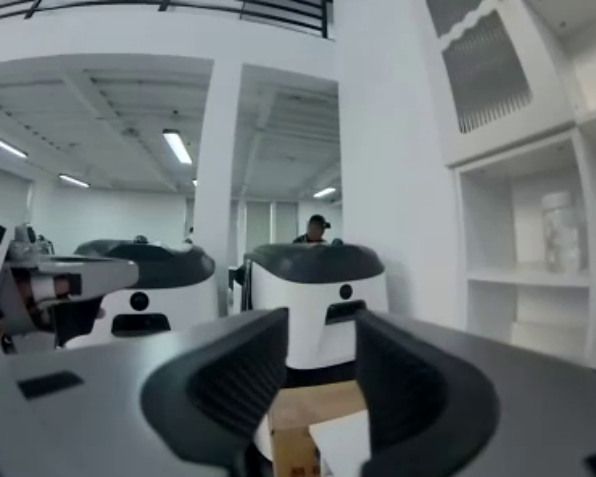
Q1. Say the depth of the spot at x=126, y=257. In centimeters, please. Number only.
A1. 65.0

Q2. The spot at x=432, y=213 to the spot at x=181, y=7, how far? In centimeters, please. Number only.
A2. 263.8

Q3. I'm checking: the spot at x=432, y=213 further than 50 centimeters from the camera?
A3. Yes

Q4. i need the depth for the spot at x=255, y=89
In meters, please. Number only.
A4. 2.000

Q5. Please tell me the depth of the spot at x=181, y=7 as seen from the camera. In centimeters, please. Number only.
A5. 150.5

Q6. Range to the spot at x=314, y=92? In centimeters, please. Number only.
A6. 186.3

